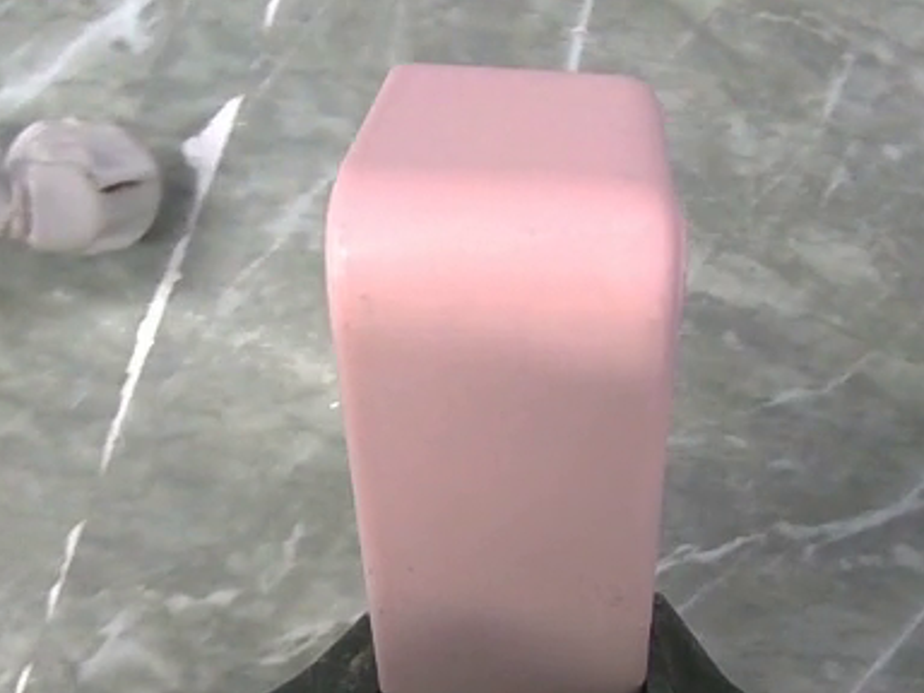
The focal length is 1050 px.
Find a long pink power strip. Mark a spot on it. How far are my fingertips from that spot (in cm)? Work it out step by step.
Where the fingertips would meet: pixel (527, 615), depth ~ 14.9 cm
Long pink power strip: pixel (501, 205), depth ~ 7.6 cm
Forward = object depth - fingertip depth = 7.6 - 14.9 = -7.3 cm
Right of the fingertips ~ 0.1 cm
Down from the fingertips ~ -3.9 cm
Total distance = sqrt(forward**2 + right**2 + down**2) = sqrt((-7.3)**2 + 0.1**2 + (-3.9)**2) = 8.3 cm
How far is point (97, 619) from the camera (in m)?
0.27
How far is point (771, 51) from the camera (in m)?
0.26
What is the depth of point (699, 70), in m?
0.26
